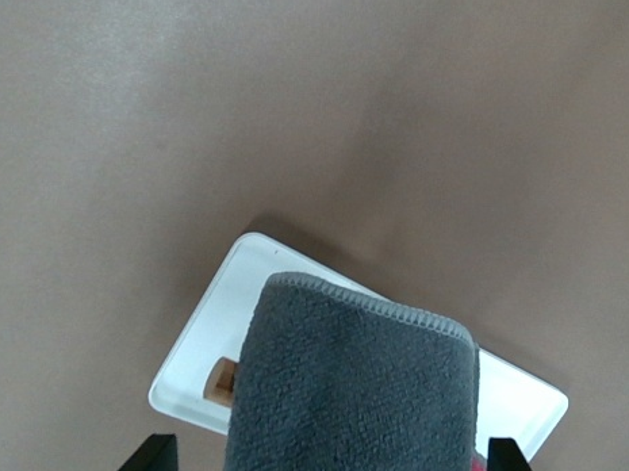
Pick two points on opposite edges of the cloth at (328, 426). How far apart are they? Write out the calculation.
Physical size ≈ 7.9 cm
Edge pixels: (232, 418), (473, 440)
Apparent size = √((473 − 232)² + (440 − 418)²) = 242 px
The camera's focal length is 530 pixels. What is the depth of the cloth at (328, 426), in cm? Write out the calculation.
Depth = focal length × physical size ÷ apparent size = 530 × 7.9 ÷ 242 = 17.3 cm
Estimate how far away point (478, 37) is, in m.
0.263
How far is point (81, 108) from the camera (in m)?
0.227
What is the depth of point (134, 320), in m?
0.260
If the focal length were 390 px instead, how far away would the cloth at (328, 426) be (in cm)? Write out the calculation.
Depth = focal length × physical size ÷ apparent size = 390 × 7.9 ÷ 242 = 12.7 cm
